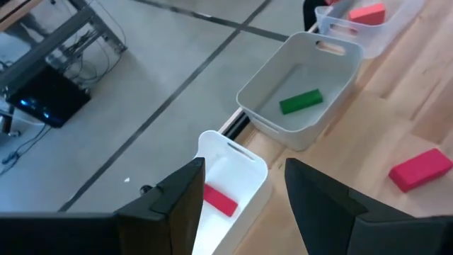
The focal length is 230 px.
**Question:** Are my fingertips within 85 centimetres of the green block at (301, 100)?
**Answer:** Yep.

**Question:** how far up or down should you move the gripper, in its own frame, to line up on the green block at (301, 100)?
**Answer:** Down: 4.0 centimetres.

